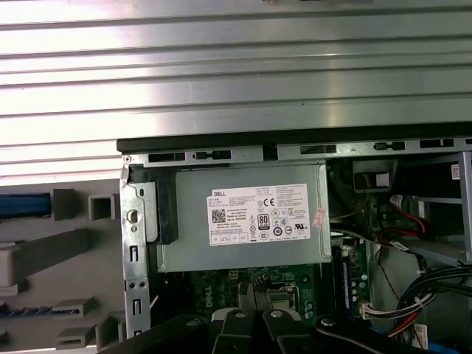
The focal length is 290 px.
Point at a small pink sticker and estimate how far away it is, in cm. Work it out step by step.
Position in the image: (318, 219)
Edge pixels: (316, 227), (322, 208)
Apparent span = √((322 − 316)² + (227 − 208)²) = 20 px
Physical span ≈ 1.5 cm
Distance from the camera = focal length × physical span / apparent span = 290 × 1.5 / 20 = 21.8 cm
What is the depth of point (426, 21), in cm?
39.0
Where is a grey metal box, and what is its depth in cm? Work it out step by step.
Position in the image: (190, 254)
Edge pixels: (238, 168), (245, 267)
Apparent span = √((245 − 238)² + (267 − 168)²) = 99 px
Physical span ≈ 7.6 cm
Distance from the camera = focal length × physical span / apparent span = 290 × 7.6 / 99 = 22.3 cm
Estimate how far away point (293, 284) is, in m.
0.36
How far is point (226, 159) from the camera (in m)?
0.21
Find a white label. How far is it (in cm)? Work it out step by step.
Position in the image: (268, 213)
Edge pixels: (208, 218), (308, 211)
Apparent span = √((308 − 208)² + (218 − 211)²) = 100 px
Physical span ≈ 7.7 cm
Distance from the camera = focal length × physical span / apparent span = 290 × 7.7 / 100 = 22.3 cm
